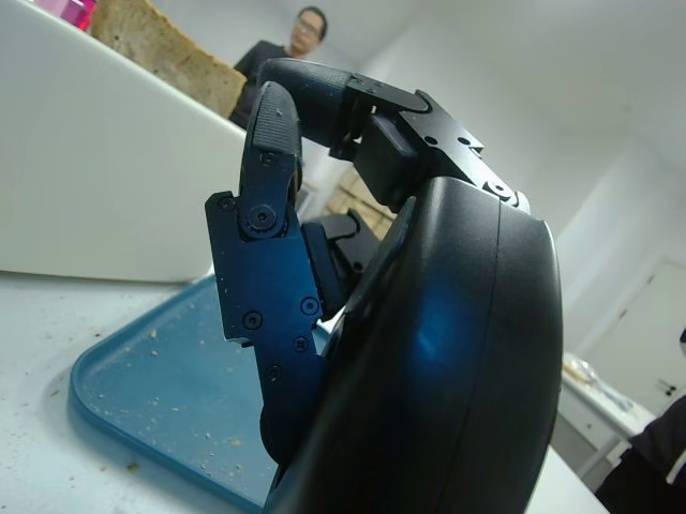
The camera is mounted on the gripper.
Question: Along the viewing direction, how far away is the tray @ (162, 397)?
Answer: 19.8cm

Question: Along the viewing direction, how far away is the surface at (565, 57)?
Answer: 249.2cm

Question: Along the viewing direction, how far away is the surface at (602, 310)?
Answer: 310.8cm

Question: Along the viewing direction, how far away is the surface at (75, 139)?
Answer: 19.6cm

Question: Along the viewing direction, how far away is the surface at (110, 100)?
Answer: 19.9cm

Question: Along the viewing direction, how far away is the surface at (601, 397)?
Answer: 138.1cm

